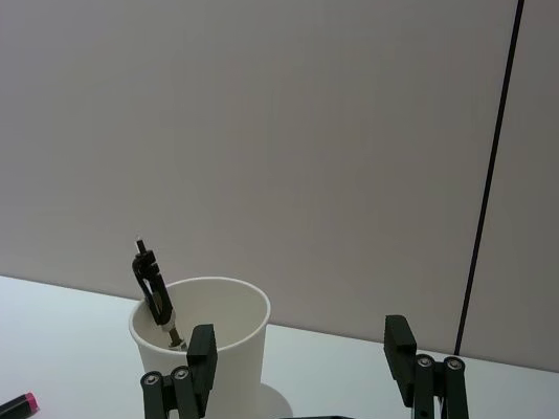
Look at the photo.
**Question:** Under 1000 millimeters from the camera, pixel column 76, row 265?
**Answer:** yes

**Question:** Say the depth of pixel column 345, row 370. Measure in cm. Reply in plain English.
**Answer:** The range from the camera to pixel column 345, row 370 is 38 centimeters.

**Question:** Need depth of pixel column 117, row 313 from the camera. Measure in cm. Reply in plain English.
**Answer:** From the viewpoint of this photo, pixel column 117, row 313 is 46 centimeters away.

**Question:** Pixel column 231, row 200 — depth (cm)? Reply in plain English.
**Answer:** Pixel column 231, row 200 lies at roughly 41 centimeters from the camera.

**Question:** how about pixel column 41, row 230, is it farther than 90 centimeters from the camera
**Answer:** no

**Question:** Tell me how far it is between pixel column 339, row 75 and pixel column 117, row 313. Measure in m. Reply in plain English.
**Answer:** Going straight from pixel column 339, row 75 to pixel column 117, row 313 covers 0.35 meters.

